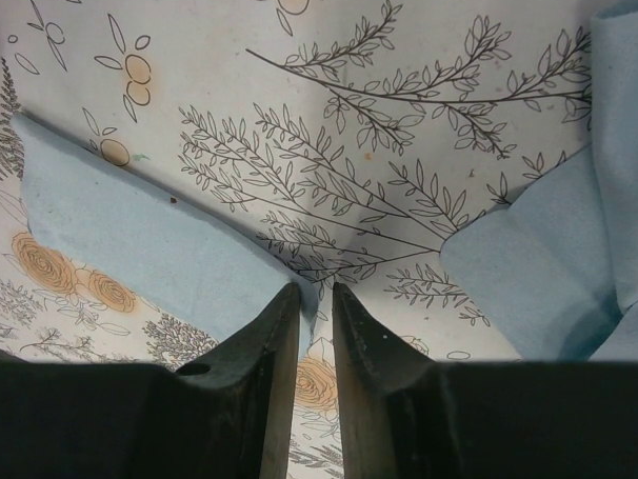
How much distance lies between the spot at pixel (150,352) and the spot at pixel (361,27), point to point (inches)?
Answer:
7.8
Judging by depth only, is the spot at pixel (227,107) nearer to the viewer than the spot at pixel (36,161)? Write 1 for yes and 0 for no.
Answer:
1
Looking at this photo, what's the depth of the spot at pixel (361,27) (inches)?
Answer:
4.1
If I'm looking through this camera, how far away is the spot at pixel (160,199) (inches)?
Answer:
6.2
